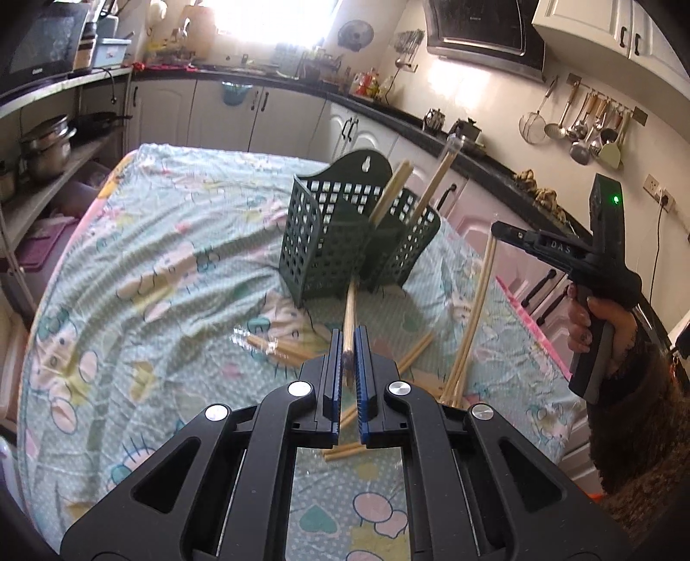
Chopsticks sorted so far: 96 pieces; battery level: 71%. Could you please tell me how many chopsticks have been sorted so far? 96 pieces.
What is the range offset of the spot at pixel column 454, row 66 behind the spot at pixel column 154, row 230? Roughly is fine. about 89 cm
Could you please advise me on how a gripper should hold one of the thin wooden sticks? Gently around the middle, without squeezing hard.
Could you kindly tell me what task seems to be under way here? Putting chopsticks into a holder.
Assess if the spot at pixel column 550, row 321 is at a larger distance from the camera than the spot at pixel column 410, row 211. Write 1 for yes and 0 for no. 1
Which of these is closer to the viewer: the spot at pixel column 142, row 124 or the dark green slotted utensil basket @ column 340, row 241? the dark green slotted utensil basket @ column 340, row 241
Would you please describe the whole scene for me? This is a kitchen with white cabinets, a dark countertop and utensils hanging on the wall. In the middle is a surface covered with a pastel patterned cloth, holding a dark green perforated basket and some pale wooden sticks. Black gripper jaws are in the foreground, and a hand on the right holds another black gripping device.
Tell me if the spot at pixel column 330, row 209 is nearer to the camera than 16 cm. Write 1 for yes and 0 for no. 0
